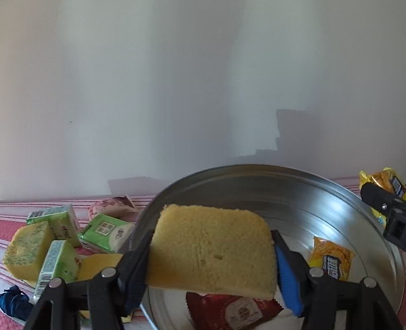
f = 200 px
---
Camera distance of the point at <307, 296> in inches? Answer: 2.2 inches
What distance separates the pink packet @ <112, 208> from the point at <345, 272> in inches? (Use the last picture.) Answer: 11.5 inches
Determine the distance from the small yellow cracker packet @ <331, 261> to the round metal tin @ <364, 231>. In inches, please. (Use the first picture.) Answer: 3.0 inches
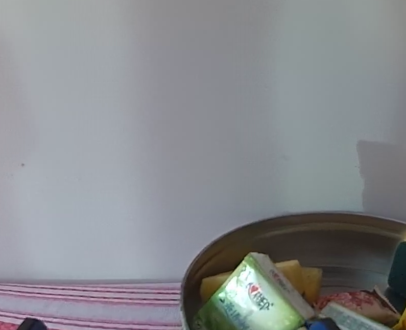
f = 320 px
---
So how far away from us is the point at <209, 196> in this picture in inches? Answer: 10.5 inches
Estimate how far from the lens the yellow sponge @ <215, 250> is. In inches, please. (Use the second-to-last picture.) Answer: 3.4 inches
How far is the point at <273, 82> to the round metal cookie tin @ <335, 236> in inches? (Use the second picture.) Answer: 5.6 inches
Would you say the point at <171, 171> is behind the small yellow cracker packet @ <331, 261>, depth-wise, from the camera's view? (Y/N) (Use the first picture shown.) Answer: Y
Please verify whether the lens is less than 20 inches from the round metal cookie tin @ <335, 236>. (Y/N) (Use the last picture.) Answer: Y
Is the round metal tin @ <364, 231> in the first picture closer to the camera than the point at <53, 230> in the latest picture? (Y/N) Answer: Y
